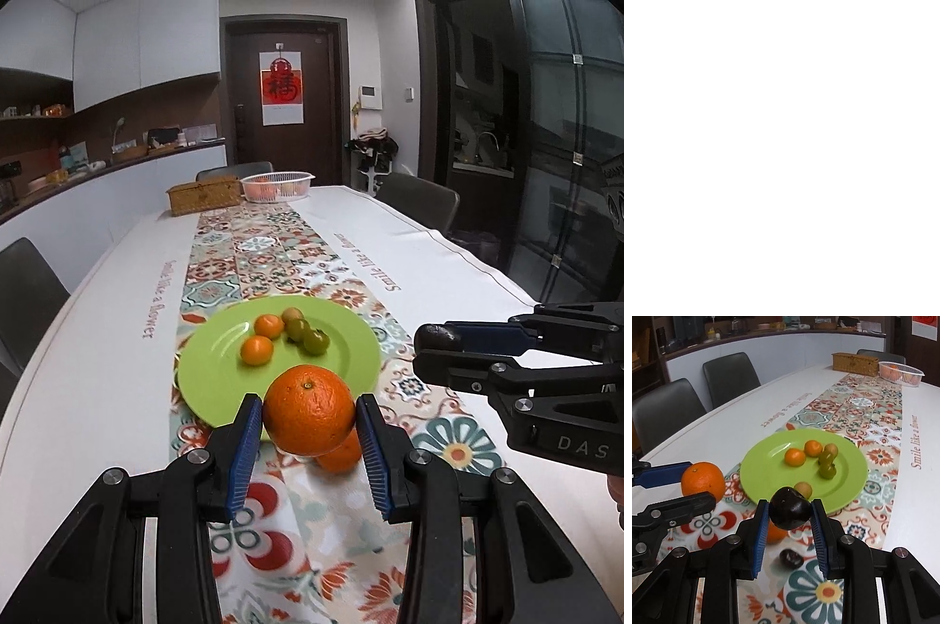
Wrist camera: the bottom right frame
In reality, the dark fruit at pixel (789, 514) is 0.026 metres wide.
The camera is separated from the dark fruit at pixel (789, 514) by 0.105 metres.
